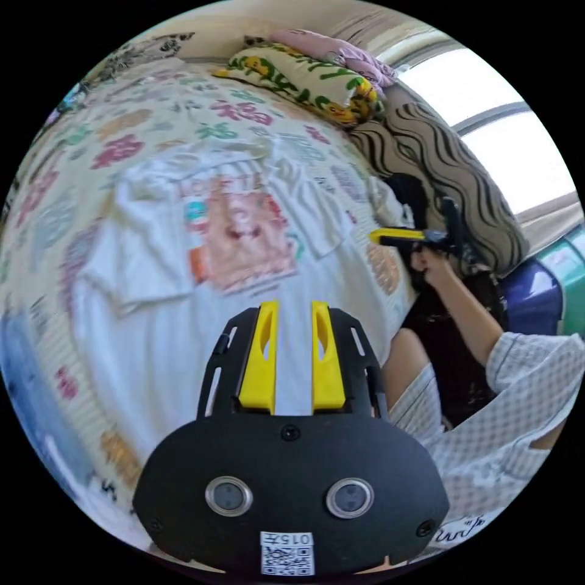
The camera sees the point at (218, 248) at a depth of 31 cm.
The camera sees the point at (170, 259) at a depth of 27 cm.
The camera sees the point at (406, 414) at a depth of 41 cm.
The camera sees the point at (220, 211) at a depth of 33 cm.
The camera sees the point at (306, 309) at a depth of 38 cm.
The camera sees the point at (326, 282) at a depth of 43 cm.
